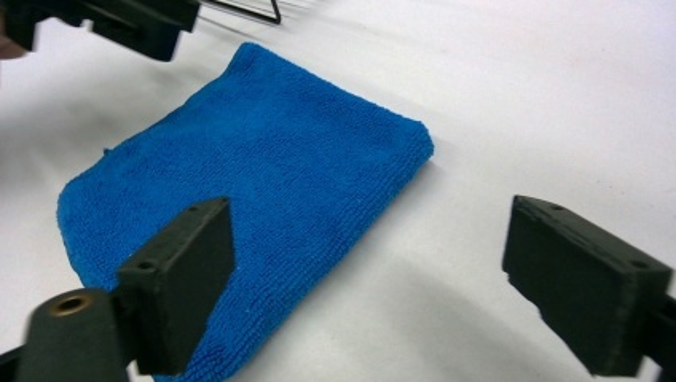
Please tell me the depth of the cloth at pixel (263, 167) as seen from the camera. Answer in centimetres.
18.4

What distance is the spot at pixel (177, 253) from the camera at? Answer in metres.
0.069

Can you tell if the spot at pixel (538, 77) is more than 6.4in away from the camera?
Yes.

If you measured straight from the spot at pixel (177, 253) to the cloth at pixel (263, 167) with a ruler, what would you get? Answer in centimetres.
11.8

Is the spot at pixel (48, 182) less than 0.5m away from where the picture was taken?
Yes.

